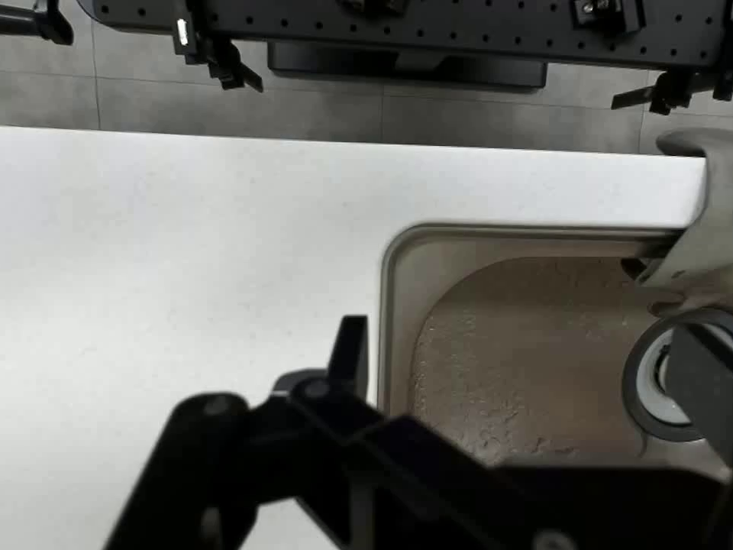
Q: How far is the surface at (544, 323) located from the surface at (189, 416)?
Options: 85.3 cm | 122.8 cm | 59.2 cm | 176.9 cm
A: 59.2 cm
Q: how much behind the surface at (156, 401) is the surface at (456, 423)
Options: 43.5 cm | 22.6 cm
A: 22.6 cm
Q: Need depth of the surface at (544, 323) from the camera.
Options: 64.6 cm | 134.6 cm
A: 64.6 cm
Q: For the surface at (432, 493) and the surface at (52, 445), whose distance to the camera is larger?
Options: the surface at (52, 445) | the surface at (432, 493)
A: the surface at (52, 445)
